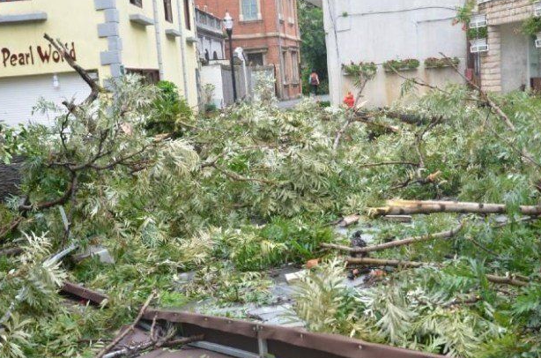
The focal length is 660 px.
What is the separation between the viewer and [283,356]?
3.52m

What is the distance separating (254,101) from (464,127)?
3068 mm

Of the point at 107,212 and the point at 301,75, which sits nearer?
the point at 107,212

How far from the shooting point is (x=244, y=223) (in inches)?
268

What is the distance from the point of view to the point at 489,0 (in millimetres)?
18992

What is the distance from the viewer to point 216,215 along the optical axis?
6.99 meters

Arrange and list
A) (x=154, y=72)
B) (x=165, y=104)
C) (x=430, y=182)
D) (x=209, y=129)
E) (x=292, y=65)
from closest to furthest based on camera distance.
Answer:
1. (x=430, y=182)
2. (x=209, y=129)
3. (x=165, y=104)
4. (x=154, y=72)
5. (x=292, y=65)

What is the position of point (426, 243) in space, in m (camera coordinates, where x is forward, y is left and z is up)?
(4.66, -1.11, -0.46)

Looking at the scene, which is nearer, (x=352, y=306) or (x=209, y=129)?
(x=352, y=306)

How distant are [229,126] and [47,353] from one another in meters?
5.21

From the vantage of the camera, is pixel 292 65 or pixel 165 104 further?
pixel 292 65

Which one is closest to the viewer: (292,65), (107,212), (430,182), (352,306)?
(352,306)

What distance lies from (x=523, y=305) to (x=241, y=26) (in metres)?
36.6

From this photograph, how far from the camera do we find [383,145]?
9015 millimetres

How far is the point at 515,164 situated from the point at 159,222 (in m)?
3.51

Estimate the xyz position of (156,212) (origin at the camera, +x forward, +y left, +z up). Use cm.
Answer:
(682, 117, -34)

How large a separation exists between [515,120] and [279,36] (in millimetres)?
31909

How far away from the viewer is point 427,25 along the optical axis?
2028 cm

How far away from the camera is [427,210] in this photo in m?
4.84

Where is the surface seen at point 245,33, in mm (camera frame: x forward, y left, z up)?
(38462, 1439, 8383)

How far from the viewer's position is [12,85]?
15.4 metres

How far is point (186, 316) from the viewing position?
4.16 metres

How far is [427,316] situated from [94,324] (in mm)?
2321
